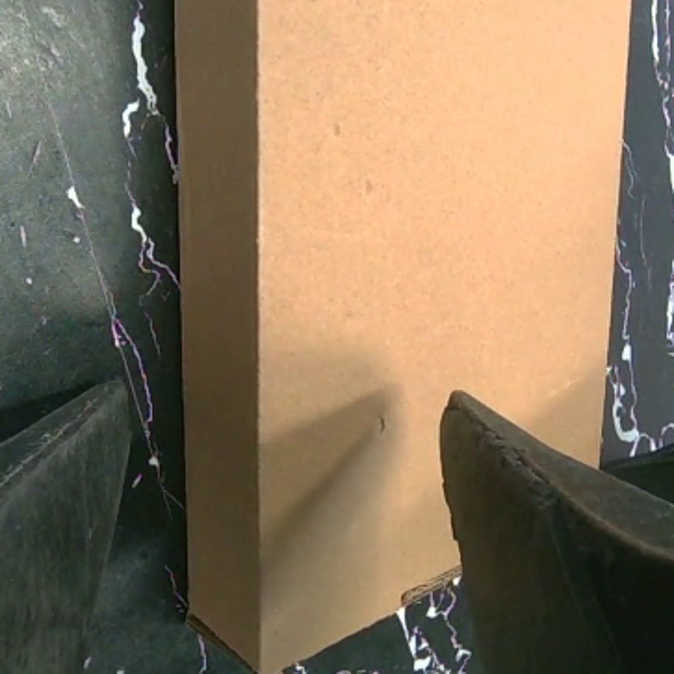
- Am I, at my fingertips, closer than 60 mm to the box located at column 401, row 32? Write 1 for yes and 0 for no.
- 0
